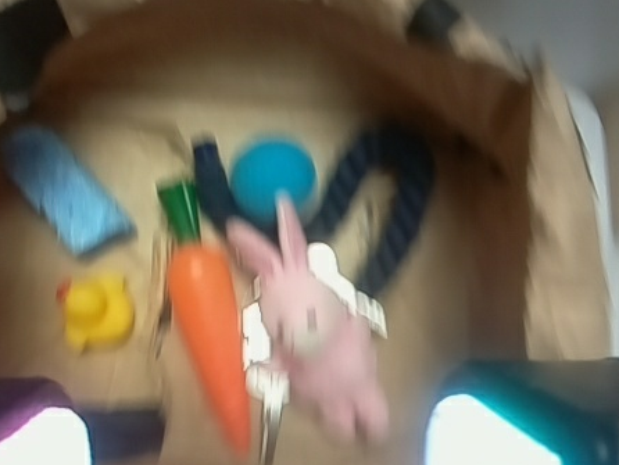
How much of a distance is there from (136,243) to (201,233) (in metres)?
0.034

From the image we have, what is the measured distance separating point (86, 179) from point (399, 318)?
0.167 m

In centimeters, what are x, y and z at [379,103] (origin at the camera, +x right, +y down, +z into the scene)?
(3.5, -6.4, 23.6)

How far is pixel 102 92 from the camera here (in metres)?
0.221

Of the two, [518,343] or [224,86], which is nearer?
[518,343]

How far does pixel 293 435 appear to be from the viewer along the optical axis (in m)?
0.214

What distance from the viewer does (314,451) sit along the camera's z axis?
21.5 cm

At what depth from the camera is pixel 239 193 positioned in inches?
8.27

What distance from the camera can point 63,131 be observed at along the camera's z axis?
21.7 cm

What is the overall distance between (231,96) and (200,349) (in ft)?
0.419

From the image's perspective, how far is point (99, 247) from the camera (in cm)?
21.2

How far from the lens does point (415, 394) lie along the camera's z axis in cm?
23.0

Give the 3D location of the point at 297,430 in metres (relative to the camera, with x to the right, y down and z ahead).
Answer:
(-0.005, 0.094, 0.215)

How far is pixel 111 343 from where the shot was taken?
0.663 feet

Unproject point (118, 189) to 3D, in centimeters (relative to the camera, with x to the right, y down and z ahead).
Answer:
(-9.5, -2.2, 22.0)

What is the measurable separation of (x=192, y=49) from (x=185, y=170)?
5.8cm

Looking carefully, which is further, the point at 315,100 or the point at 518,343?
the point at 315,100

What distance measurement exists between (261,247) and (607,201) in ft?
0.663

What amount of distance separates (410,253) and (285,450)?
0.112 metres

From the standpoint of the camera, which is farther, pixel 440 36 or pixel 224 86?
pixel 224 86

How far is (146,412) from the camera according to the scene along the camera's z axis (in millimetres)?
201
